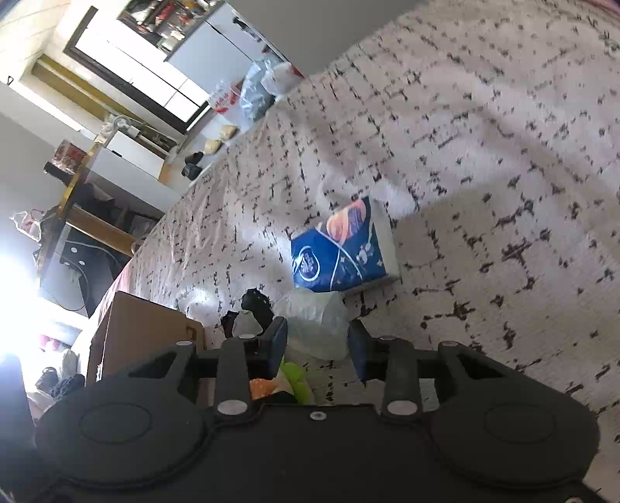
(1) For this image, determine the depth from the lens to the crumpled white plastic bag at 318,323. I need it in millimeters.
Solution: ~133 mm
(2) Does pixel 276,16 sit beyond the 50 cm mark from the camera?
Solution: yes
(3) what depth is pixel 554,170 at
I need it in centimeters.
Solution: ~12.8 cm
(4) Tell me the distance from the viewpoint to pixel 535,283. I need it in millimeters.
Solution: ~119 mm
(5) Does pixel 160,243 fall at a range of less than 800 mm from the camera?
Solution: yes
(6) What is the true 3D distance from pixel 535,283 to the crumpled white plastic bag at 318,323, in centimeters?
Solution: ~11.5 cm
